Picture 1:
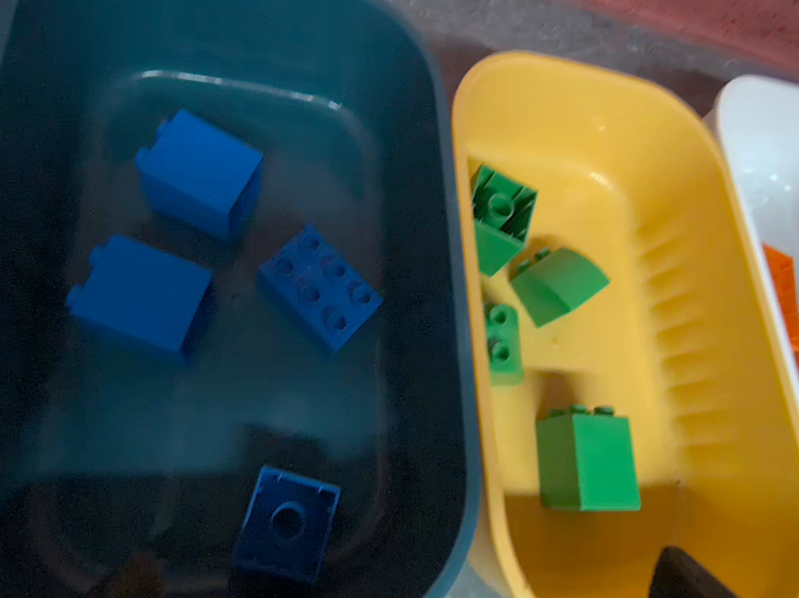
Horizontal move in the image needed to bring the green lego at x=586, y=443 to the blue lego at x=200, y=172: left.
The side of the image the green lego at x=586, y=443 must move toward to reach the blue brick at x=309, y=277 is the left.
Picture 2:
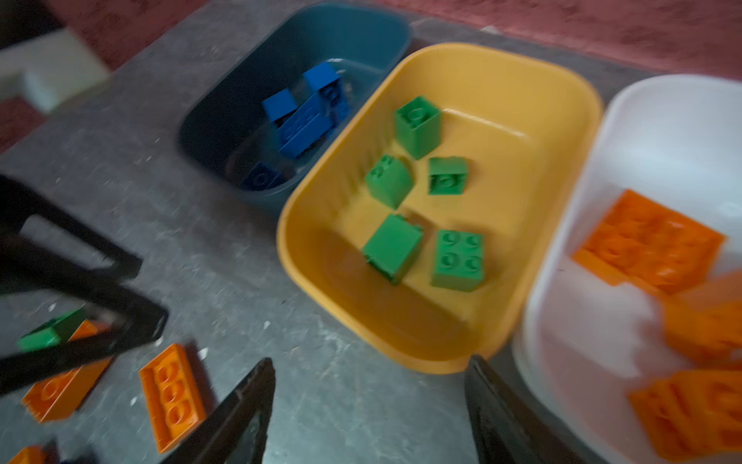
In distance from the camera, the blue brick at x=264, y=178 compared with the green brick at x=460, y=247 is farther.
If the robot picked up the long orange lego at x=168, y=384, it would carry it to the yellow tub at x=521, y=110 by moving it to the right in the frame.
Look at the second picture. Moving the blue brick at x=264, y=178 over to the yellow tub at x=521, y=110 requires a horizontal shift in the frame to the right.
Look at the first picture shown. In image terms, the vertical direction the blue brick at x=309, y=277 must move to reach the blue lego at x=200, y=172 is up.
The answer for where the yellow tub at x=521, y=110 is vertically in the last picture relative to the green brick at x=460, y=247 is up.
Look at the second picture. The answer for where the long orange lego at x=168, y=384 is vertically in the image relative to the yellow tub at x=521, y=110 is down.
